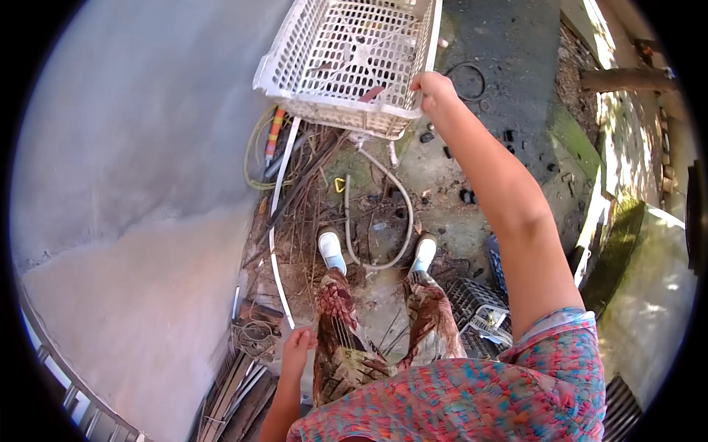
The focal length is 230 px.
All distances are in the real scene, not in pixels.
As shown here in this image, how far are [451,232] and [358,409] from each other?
94.1cm

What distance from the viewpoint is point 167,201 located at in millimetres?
334

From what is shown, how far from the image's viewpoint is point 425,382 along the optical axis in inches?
7.19

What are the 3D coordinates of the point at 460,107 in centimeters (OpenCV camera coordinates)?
(14.6, -15.7, 26.9)

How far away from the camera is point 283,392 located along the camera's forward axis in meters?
0.345

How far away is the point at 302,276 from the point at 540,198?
985 mm

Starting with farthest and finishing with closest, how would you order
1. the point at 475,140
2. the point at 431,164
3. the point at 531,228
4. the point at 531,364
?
the point at 431,164 > the point at 475,140 > the point at 531,228 > the point at 531,364

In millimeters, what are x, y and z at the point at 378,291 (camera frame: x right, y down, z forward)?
(104, 362, 1082)

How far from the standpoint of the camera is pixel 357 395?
9.75 inches

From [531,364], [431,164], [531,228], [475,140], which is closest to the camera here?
[531,364]

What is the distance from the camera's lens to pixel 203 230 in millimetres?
525

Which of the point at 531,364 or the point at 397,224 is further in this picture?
the point at 397,224

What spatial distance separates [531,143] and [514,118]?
0.543ft

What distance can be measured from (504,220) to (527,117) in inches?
40.31

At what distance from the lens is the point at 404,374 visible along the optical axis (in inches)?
9.01

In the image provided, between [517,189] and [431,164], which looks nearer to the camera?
[517,189]

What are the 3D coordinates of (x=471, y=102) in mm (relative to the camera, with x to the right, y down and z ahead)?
(503, -512, 809)

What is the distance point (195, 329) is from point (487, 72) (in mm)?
1619

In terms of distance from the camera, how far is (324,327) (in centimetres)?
55.8

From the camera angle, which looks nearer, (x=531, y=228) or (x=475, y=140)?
(x=531, y=228)

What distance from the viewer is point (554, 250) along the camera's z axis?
0.164m

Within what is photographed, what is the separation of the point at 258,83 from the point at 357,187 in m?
0.630

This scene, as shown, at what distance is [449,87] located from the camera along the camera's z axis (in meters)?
0.285
